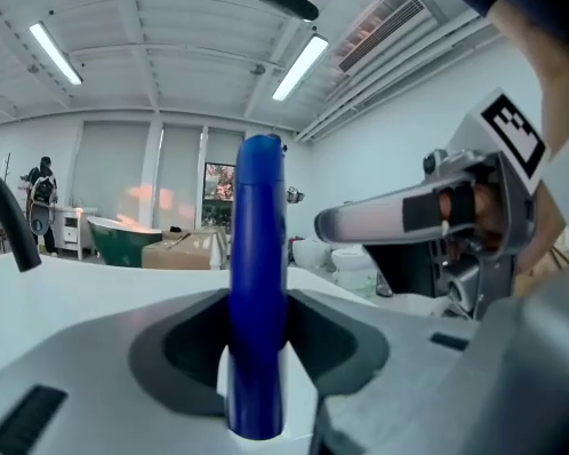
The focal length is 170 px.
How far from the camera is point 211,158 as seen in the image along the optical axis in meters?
3.032

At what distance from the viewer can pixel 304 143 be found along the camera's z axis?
3712mm

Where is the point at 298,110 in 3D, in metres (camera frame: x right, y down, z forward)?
(0.332, -2.249, 2.893)

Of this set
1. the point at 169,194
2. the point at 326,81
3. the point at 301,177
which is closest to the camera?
the point at 326,81

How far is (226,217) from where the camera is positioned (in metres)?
3.310

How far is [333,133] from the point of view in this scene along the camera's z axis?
3074mm

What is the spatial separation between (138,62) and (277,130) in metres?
2.843

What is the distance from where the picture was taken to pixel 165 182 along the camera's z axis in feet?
8.751

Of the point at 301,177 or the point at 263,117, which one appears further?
the point at 301,177

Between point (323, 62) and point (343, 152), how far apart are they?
1.552 metres

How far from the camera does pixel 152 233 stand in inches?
79.05

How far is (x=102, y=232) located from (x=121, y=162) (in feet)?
4.913

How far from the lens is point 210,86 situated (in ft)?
6.770

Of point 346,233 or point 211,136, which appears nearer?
point 346,233

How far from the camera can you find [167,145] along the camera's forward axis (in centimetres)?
260.8

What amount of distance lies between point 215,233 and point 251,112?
104.41 inches

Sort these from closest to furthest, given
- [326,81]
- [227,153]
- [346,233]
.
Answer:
[346,233] → [326,81] → [227,153]

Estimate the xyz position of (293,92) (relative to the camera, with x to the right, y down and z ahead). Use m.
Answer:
(0.201, -2.203, 2.329)

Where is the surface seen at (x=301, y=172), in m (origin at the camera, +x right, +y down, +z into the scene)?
(0.385, -1.223, 3.707)

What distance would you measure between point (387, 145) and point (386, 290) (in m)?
1.875

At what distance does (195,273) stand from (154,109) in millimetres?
3348

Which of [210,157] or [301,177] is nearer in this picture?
[210,157]

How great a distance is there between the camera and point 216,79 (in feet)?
6.328
